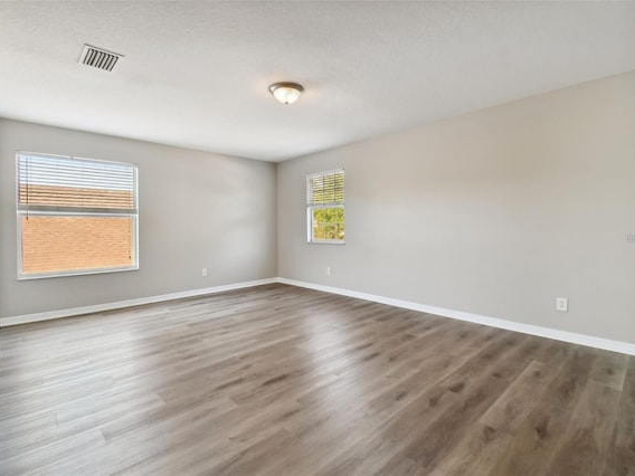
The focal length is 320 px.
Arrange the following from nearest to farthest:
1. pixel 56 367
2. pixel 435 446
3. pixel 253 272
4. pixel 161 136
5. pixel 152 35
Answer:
pixel 435 446 < pixel 152 35 < pixel 56 367 < pixel 161 136 < pixel 253 272

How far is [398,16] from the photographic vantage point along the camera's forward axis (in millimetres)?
2052

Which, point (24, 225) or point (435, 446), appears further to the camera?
point (24, 225)

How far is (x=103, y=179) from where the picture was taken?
4423 millimetres

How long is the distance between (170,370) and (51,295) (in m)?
2.66

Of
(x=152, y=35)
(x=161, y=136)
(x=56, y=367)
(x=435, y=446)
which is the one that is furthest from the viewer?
(x=161, y=136)

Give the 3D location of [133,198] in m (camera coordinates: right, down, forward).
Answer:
(-2.78, -0.60, 4.69)

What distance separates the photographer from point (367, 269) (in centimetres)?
495

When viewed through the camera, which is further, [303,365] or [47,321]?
[47,321]

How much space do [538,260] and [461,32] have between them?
2390mm

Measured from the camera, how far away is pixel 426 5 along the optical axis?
196cm

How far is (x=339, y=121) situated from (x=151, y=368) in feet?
11.0

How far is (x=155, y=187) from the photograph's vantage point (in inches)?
192

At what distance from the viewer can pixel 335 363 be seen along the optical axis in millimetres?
2678

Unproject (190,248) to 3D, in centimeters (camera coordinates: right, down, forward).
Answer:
(-215, 18, 528)

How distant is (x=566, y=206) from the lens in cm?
318

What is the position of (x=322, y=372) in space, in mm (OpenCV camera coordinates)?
(37, 1072, 2509)

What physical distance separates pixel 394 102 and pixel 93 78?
290 cm

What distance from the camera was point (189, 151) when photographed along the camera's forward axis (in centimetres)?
525

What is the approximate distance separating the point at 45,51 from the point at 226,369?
2812 mm

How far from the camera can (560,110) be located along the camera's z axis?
10.4ft

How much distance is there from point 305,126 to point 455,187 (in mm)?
2068

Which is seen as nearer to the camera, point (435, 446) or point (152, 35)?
point (435, 446)
